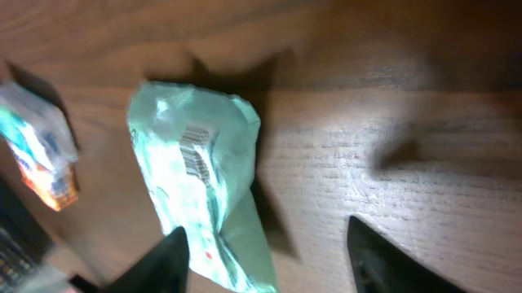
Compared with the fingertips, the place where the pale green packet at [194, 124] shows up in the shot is higher.
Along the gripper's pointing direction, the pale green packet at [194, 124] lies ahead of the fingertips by 0.02 meters.
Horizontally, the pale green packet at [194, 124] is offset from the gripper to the left.
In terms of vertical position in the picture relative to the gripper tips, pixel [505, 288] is further down.
